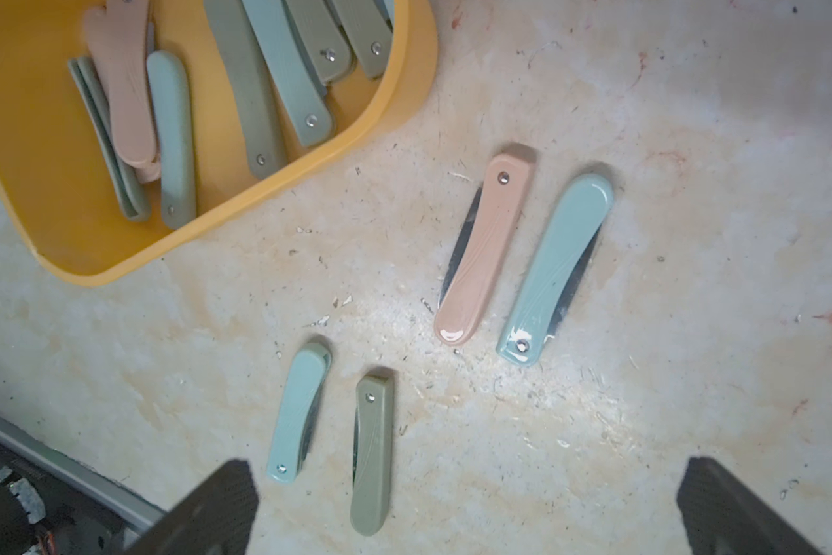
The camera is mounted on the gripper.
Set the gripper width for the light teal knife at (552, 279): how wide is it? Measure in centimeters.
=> About 2.4 cm
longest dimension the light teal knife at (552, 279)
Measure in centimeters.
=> About 9.7 cm
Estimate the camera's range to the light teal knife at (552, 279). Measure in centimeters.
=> About 21.2 cm
